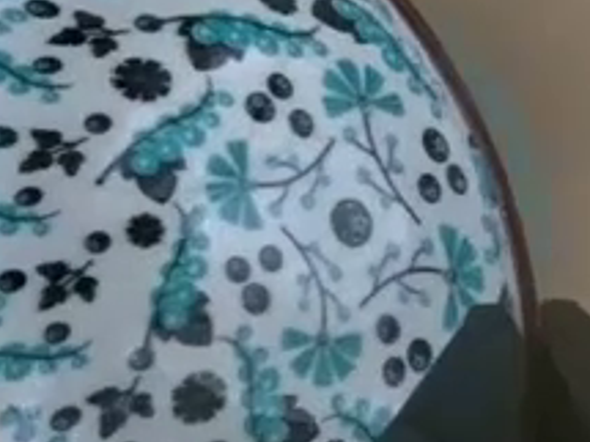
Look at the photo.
distance from camera to pixel (308, 352)	17.6 centimeters
pixel (462, 284) depth (from camera)	15.6 centimeters
lens-to-pixel (338, 415) distance	17.0 centimeters
Distance (pixel (385, 218), pixel (462, 284))	2.0 centimeters
pixel (311, 262) depth value	17.7 centimeters
